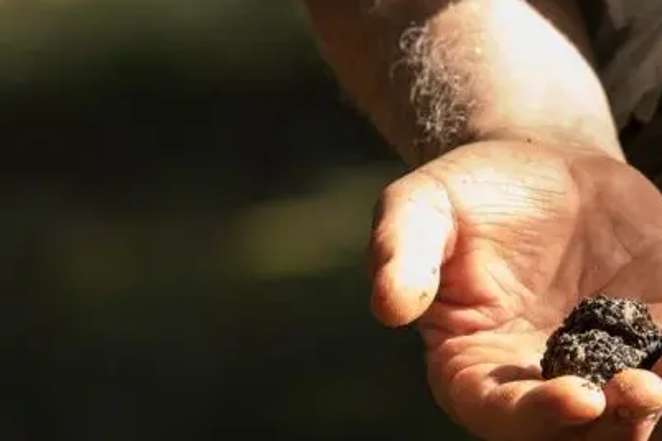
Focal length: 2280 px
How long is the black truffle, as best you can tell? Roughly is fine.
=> 4 cm
